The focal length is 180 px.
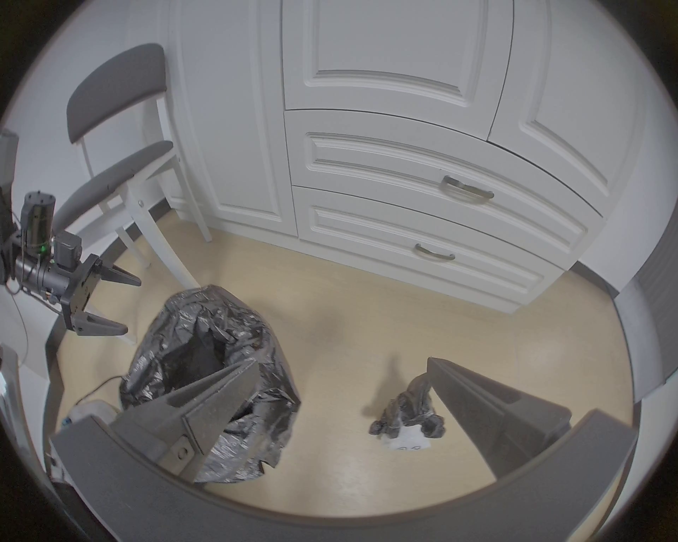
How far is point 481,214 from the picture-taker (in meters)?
0.32

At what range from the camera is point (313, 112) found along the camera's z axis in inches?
11.44

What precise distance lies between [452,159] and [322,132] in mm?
261

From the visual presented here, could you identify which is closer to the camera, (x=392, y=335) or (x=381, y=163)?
(x=381, y=163)

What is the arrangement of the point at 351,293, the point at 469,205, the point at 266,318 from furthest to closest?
the point at 351,293, the point at 266,318, the point at 469,205

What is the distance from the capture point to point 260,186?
0.47 metres

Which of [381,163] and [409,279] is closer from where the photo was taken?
[381,163]

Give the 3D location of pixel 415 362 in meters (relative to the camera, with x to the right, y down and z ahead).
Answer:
(0.196, 0.234, 0.423)

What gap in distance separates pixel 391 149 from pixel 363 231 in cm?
21.8

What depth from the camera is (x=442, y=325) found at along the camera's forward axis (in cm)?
48.8

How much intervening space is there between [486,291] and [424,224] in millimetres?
316

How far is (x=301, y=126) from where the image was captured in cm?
31.9

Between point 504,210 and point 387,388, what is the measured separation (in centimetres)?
47.5

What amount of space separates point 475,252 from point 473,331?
253 mm

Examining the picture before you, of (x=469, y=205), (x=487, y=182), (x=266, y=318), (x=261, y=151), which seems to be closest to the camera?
(x=487, y=182)

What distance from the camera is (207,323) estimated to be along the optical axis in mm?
207

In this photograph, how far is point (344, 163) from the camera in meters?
0.36

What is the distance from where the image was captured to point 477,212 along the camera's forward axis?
32.6 centimetres

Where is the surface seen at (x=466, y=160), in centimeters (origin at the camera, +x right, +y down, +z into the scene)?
(23.6, -20.5, 26.5)

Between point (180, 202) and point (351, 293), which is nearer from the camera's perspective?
point (351, 293)

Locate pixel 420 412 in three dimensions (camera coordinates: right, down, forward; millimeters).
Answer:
(128, 222, 231)

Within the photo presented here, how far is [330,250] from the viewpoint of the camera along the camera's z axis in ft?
1.92

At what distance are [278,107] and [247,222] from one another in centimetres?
40.9
